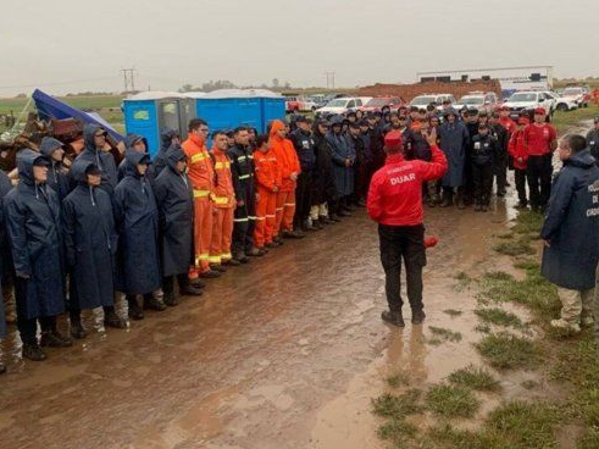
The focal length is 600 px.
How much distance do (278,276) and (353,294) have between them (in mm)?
1208

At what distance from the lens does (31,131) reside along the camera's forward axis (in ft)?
33.1

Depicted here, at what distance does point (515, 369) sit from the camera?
499 centimetres

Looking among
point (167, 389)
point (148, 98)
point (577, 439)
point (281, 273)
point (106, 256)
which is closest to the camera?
point (577, 439)

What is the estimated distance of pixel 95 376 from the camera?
5169mm

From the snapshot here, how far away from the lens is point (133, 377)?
16.7ft

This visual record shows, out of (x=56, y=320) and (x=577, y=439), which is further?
(x=56, y=320)

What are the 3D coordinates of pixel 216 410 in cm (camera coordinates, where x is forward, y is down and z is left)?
(448, 138, 61)

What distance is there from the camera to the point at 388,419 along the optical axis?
424 centimetres

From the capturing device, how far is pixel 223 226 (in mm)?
7980

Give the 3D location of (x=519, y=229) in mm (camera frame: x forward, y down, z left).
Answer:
(9567, 89, -3553)

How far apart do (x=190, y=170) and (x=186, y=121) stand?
10342 mm

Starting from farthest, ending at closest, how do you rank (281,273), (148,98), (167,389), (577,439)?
1. (148,98)
2. (281,273)
3. (167,389)
4. (577,439)

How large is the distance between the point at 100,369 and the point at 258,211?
156 inches

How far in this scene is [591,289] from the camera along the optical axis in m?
5.59

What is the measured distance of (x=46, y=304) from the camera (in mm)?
5644

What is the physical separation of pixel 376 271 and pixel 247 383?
330 centimetres

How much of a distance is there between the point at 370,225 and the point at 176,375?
19.8ft

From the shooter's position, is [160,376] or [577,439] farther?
[160,376]

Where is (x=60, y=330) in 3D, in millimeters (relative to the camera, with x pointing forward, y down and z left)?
(6414, 1108, 2507)

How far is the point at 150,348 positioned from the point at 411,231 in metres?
2.73

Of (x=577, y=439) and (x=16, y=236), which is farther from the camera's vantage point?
(x=16, y=236)

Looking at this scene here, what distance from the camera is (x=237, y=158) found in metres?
8.26
